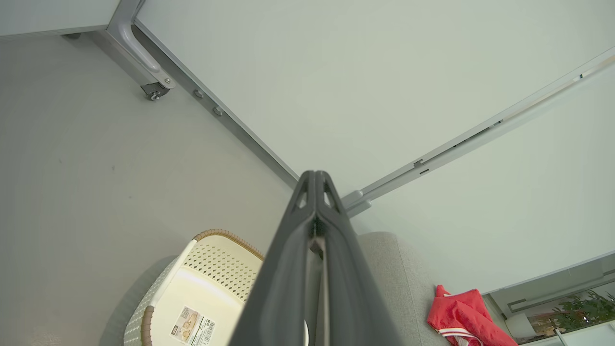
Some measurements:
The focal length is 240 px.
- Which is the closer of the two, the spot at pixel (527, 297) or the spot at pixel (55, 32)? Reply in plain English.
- Closer: the spot at pixel (55, 32)
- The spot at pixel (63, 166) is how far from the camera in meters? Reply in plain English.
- I'd say 0.434 metres.
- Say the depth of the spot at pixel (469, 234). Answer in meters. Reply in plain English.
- Somewhere near 1.021 metres.
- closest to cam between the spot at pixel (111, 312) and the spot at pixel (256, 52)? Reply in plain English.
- The nearer one is the spot at pixel (111, 312).
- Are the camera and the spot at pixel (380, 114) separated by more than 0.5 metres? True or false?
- true
